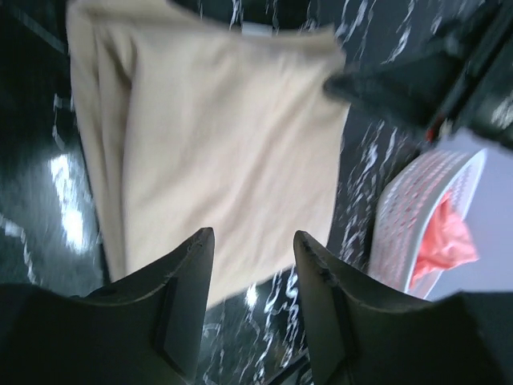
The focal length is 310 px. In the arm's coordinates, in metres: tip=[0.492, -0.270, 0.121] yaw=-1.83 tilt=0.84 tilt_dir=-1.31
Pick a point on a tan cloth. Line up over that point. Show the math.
Tan cloth: pixel (211, 128)
Going straight down, the gripper lands at: (171, 184)
Gap right in the picture ≈ 0.031 m
Gap up in the picture ≈ 0.030 m
Picture right, in the arm's axes = (cos(yaw), sin(yaw)) = (cos(-1.83), sin(-1.83)) = (-0.256, -0.967)
Picture up, in the arm's axes = (-sin(yaw), cos(yaw)) = (0.967, -0.256)
Move = gap right × picture right + gap up × picture up = 0.031 × (-0.256, -0.967) + 0.030 × (0.967, -0.256) = (0.021, -0.038) m
Goal = tip + move = (0.492, -0.270) + (0.021, -0.038) = (0.513, -0.308) m
Distance to move = √(0.021² + (-0.038)²) = 0.043 m
Lined up before the move (within 0.02 m)? 0.043 ≥ 0.02, so no
